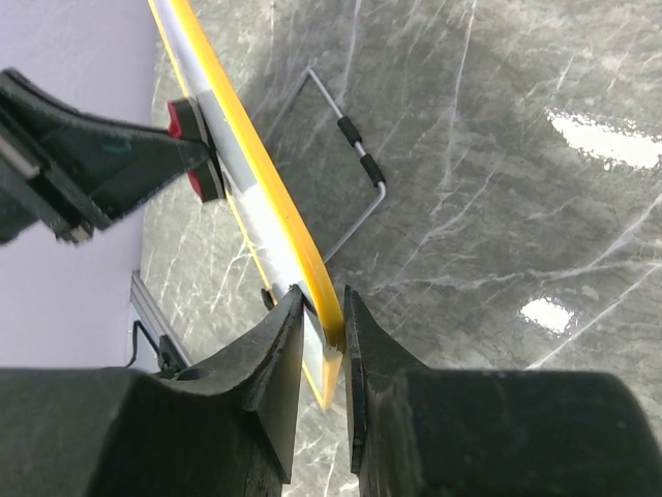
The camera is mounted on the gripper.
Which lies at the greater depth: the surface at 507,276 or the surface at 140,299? The surface at 140,299.
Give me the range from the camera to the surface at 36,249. 27.7 inches.
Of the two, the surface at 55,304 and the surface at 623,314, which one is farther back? The surface at 55,304.
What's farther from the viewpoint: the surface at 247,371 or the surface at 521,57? The surface at 521,57.
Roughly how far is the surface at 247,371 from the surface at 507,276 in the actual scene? 8.4 inches.
